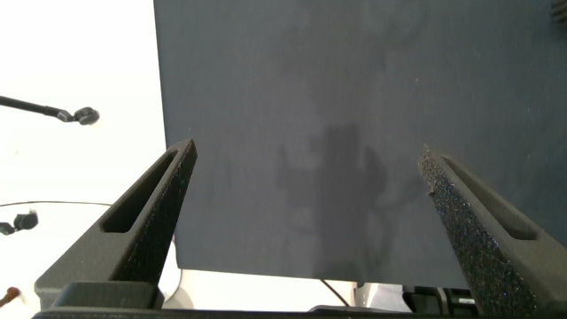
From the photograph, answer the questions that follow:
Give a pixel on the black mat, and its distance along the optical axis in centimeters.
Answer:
[355, 105], 34.4 centimeters

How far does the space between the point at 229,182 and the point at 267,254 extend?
0.111 meters

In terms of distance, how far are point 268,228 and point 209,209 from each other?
0.284 feet

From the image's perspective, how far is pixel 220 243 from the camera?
1.312 feet

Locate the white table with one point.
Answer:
(80, 53)

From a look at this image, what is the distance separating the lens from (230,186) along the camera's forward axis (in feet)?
1.268

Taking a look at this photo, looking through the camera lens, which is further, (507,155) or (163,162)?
(507,155)

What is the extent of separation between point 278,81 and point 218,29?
0.334ft

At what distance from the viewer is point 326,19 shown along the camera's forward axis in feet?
1.106

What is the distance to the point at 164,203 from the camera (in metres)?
0.090

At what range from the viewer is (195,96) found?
0.378 metres

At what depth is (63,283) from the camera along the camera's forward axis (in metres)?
0.063

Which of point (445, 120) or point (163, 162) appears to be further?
point (445, 120)

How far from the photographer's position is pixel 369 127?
34.5cm

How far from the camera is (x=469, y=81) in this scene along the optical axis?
319mm

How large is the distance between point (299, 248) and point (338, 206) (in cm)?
7.8

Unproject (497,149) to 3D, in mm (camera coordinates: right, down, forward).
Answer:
(242, -11, 323)

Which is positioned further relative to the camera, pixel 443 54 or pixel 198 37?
pixel 198 37

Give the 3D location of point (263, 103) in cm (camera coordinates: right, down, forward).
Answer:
(-2.5, -7.1, 36.4)
